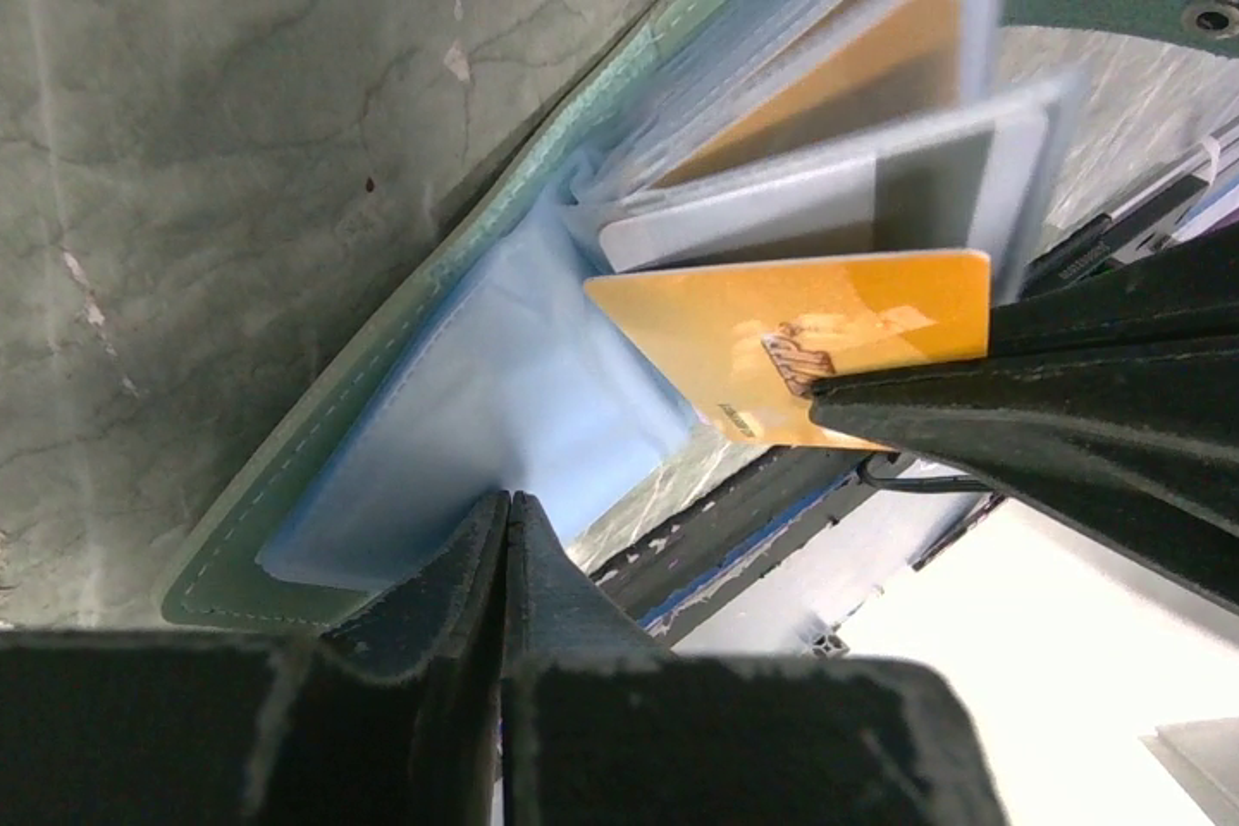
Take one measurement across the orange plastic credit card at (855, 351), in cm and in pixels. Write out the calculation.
Actual span ≈ 5.2 cm
Edge pixels: (657, 367), (986, 342)
Span in the image = √((986 - 657)² + (367 - 342)²) = 330 px
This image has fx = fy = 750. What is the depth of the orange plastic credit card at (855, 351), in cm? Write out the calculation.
Depth = focal length × actual span / span in the image = 750 × 5.2 / 330 = 11.8 cm
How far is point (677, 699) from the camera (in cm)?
3.3
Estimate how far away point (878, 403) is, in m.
0.121
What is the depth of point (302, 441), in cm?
10.7
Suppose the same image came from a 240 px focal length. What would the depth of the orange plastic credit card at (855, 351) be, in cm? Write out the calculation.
Depth = focal length × actual span / span in the image = 240 × 5.2 / 330 = 3.8 cm
